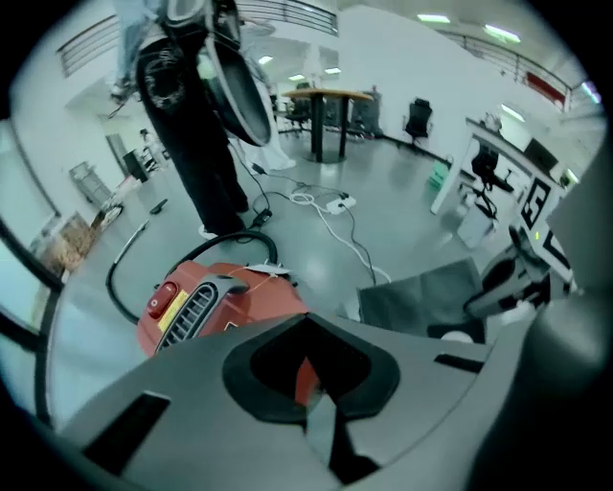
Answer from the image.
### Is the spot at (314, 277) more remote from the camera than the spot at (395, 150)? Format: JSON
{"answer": false}

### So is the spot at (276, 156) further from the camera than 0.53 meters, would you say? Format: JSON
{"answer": true}

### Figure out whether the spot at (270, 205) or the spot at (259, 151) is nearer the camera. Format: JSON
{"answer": "spot at (270, 205)"}

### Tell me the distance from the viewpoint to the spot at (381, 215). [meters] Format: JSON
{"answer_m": 0.91}

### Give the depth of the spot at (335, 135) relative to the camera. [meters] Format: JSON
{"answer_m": 2.69}

